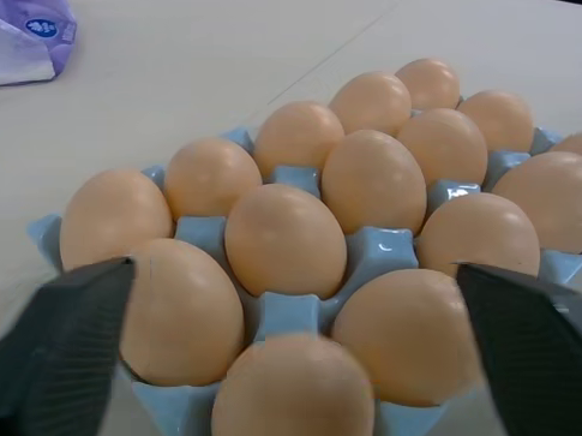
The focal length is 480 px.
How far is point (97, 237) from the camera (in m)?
0.153
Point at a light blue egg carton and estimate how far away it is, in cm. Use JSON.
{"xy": [289, 312], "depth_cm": 13.7}
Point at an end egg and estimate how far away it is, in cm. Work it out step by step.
Pixel: (292, 418)
Edge pixels: (211, 421), (375, 421)
Size in pixels = 375 - 211 = 164 px
True size: about 3.9 cm
Distance = focal length * true size / size in pixels = 480 * 3.9 / 164 = 11.4 cm
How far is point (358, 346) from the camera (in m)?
0.130
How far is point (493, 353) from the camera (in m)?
0.087
